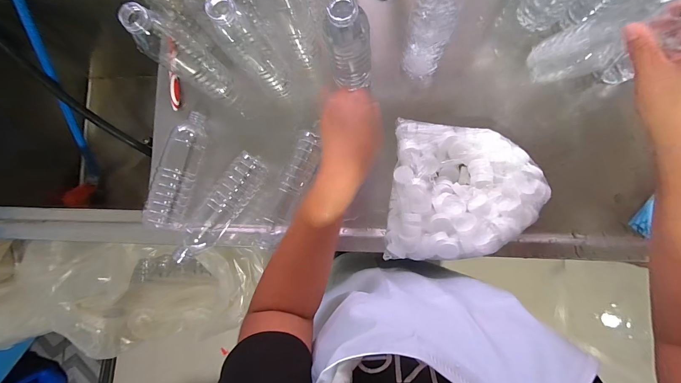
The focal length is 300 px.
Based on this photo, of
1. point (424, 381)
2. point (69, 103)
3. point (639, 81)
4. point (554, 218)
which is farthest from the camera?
point (69, 103)

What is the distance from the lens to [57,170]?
0.981 meters

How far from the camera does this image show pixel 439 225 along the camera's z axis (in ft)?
1.456

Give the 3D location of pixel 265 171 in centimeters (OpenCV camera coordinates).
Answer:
(-13.1, -3.6, 52.5)

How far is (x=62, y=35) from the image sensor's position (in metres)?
0.832

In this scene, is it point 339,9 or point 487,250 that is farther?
point 487,250

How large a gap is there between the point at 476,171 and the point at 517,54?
24.6cm

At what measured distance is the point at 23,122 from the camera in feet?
2.676

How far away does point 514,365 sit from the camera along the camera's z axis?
0.234 meters

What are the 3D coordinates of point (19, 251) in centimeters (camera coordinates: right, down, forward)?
(-88.5, 16.6, 82.6)

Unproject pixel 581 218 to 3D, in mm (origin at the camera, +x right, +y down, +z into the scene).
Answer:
(413, 46, 519)

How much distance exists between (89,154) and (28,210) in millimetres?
471

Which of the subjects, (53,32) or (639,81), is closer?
(639,81)

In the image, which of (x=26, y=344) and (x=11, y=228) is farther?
(x=26, y=344)

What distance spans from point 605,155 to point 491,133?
210mm

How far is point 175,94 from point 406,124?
0.414 metres

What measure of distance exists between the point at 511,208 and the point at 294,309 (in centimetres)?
30.6

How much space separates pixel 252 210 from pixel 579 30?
1.817ft

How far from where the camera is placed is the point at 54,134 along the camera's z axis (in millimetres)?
932

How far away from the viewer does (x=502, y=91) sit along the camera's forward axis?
0.597m

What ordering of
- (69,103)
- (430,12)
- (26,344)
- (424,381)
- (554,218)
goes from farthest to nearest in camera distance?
(26,344) → (69,103) → (554,218) → (430,12) → (424,381)

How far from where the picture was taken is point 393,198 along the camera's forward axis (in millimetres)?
476

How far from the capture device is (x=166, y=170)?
1.625ft
